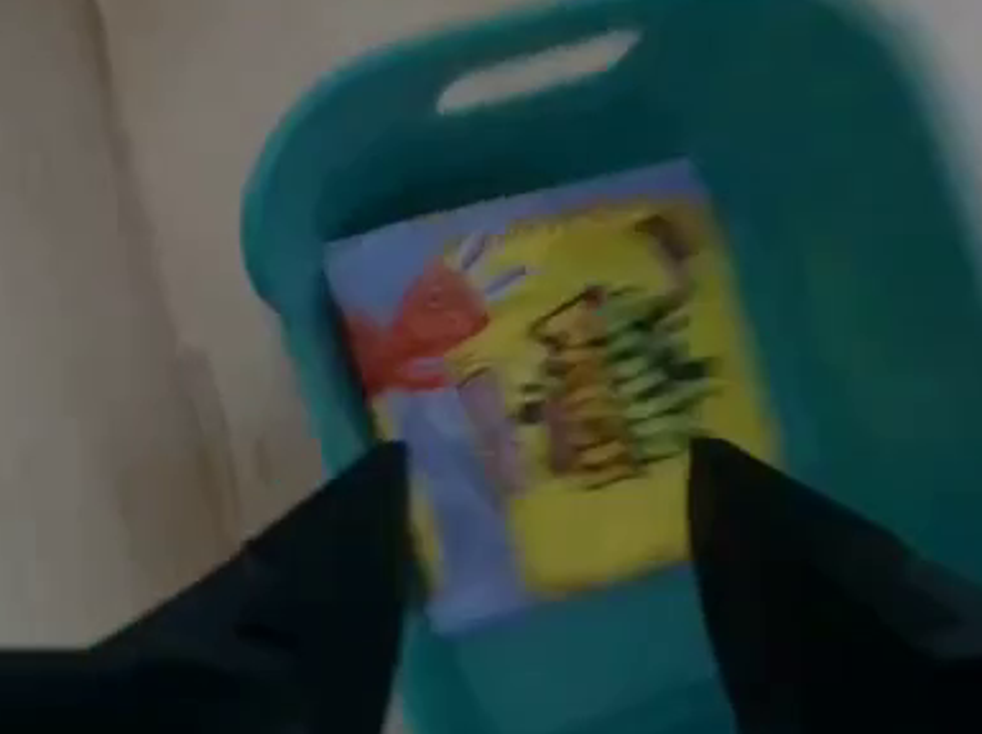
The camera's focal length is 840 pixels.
Query: How far to the side of the end effector does the packet at pixel (559, 388) lie in inches?
Result: right 0.3 inches
Query: The packet at pixel (559, 388): still ahead of the fingertips after they advance 0.6 inches in the direction they face?
a: Yes
b: No
Result: a
